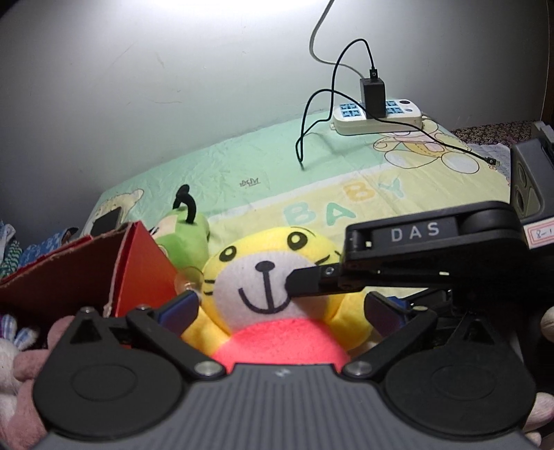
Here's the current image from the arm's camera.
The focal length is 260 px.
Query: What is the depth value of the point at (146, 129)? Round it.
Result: 18 inches
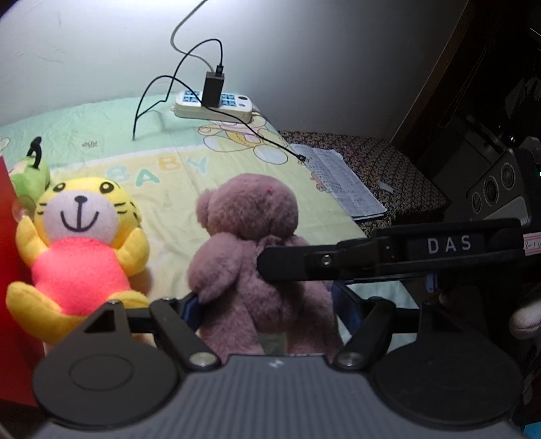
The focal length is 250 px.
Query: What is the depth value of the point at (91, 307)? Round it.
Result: 6 inches
